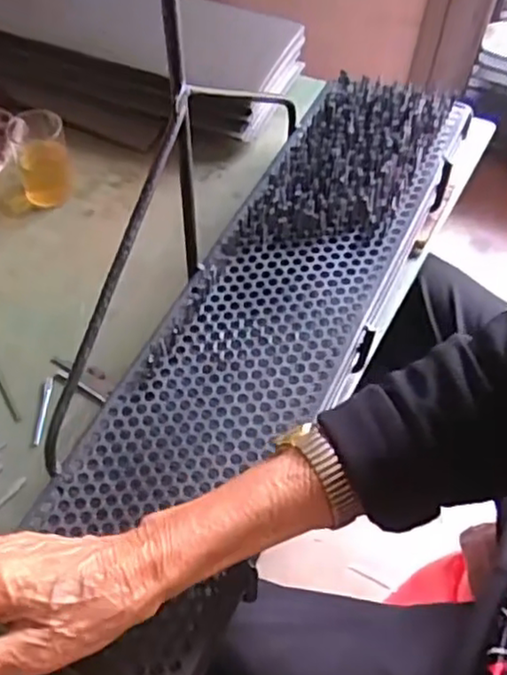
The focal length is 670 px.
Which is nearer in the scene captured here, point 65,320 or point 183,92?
point 183,92

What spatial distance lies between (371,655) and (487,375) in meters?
0.264

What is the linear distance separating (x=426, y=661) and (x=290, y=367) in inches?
9.60

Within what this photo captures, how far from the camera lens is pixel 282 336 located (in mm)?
519

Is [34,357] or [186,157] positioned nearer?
[186,157]

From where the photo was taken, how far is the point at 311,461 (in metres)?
0.370

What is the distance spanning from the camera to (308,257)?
1.869 ft

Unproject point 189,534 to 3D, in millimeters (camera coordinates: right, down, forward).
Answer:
(-36, 106, 349)

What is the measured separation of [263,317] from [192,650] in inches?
9.95

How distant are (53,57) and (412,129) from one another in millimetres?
408

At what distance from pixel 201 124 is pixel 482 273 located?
989 millimetres

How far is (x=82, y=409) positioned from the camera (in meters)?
0.546

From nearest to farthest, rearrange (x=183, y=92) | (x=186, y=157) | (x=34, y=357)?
(x=183, y=92) < (x=186, y=157) < (x=34, y=357)

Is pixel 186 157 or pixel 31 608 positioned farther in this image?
pixel 186 157

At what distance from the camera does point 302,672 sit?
500mm

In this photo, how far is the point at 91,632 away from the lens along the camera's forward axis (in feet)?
1.040

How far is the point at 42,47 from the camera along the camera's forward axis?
753 millimetres

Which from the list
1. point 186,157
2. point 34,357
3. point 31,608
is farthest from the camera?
point 34,357

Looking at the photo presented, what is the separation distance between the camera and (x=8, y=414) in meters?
0.542

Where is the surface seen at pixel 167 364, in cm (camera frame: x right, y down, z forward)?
(-6.7, 2.1, 49.6)

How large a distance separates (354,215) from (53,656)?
1.361 ft

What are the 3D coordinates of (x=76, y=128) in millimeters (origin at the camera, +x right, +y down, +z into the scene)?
(-211, -243, 777)

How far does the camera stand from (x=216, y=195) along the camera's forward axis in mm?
723
